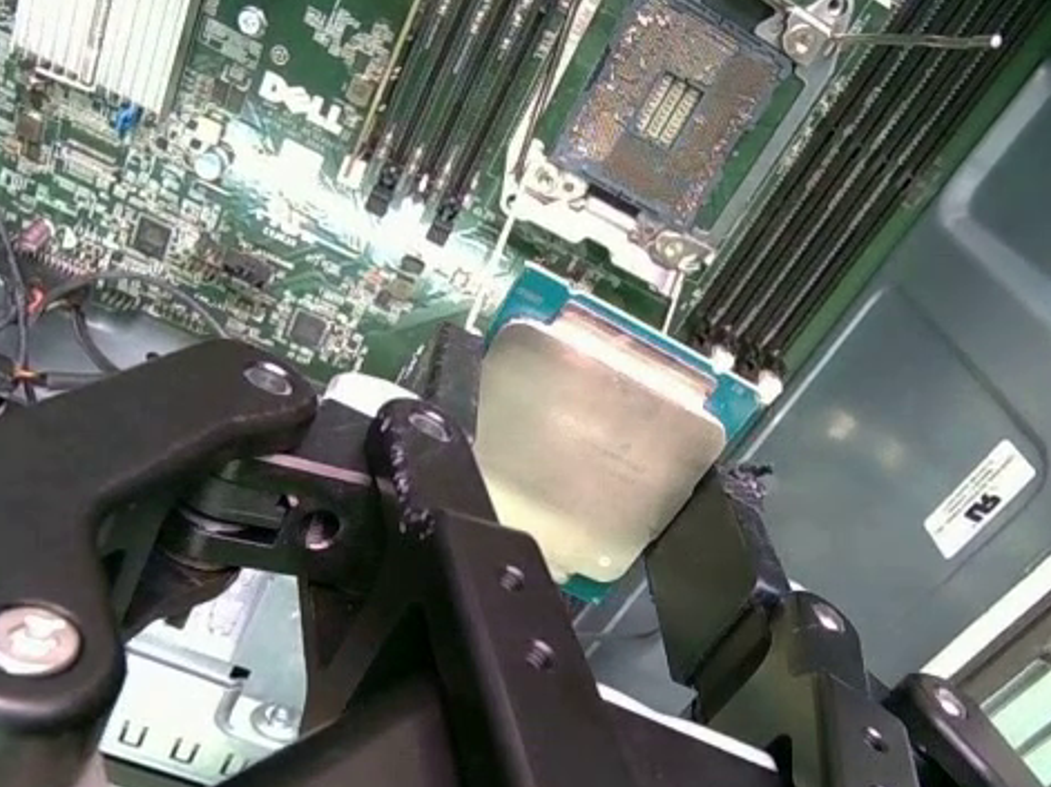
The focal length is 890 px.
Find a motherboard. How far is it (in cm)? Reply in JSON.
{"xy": [338, 148], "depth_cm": 27.7}
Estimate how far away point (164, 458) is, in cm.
8.3
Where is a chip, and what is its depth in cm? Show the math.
Location: (686, 81)
Endpoints: (601, 67), (733, 146)
Span in the image = sqrt((733 - 601)^2 + (146 - 67)^2) = 154 px
Physical span: about 4.7 cm
Depth = focal length * physical span / span in the image = 890 * 4.7 / 154 = 27.2 cm
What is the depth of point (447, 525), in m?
0.089
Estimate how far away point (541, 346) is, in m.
0.136
